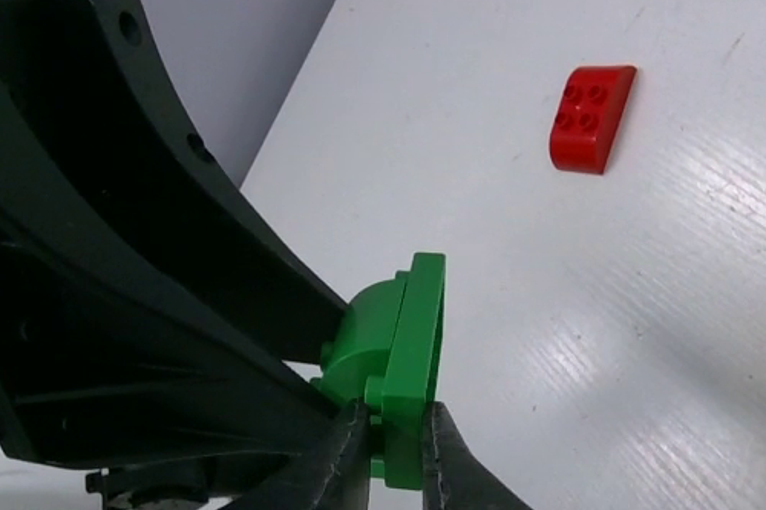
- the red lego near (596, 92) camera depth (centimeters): 33.7
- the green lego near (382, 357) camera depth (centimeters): 15.2
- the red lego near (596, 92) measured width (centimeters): 3.5
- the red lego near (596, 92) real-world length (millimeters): 59
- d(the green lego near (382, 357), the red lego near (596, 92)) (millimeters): 258
